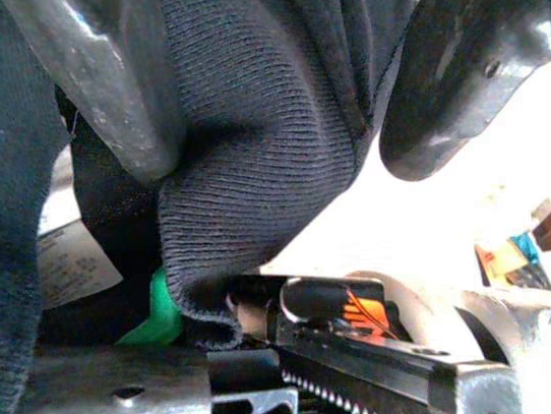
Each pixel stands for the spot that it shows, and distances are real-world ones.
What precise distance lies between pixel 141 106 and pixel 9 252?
3.6 cm

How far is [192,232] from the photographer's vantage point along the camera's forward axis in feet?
0.281

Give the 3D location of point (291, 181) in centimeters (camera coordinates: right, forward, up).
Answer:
(0.4, 9.3, 0.6)

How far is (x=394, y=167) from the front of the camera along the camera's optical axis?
104mm

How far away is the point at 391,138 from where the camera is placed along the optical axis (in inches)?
3.92

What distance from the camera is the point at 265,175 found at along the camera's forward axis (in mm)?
90

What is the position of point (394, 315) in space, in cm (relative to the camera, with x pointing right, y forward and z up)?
(2.7, 9.2, -2.5)

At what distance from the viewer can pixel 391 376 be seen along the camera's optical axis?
0.063 m

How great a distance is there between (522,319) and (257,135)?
0.080 meters

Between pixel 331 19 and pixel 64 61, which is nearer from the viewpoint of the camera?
pixel 64 61

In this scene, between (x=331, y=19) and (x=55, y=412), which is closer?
(x=55, y=412)

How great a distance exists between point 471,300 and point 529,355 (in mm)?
18

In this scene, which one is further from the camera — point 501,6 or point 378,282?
point 378,282

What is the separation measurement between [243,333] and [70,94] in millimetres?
60

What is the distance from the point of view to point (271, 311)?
0.082m

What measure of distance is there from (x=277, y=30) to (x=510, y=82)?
0.165 feet

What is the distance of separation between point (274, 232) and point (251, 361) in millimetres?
30

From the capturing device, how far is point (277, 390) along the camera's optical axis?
79 mm

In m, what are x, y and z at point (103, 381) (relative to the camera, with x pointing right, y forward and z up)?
(-0.030, 0.068, -0.030)

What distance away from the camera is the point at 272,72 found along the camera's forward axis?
0.089 meters

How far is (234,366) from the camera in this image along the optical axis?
3.16 inches
